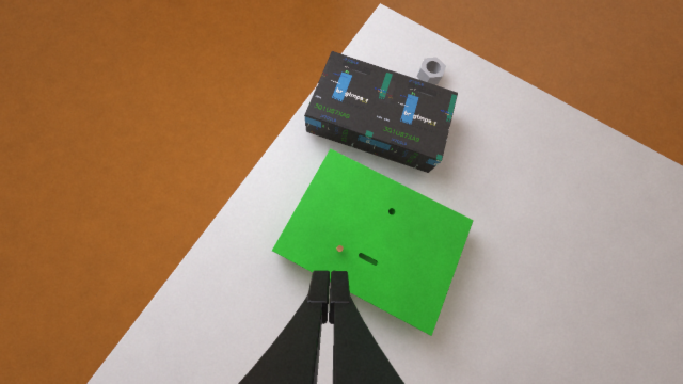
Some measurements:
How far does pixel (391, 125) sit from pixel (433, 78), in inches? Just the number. 4.6
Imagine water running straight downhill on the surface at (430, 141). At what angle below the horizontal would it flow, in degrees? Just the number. 0
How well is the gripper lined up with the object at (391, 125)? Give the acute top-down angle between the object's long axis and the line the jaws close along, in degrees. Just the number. 17
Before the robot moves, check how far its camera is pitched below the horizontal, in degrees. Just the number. 74
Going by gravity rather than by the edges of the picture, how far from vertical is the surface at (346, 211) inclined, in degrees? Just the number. 90
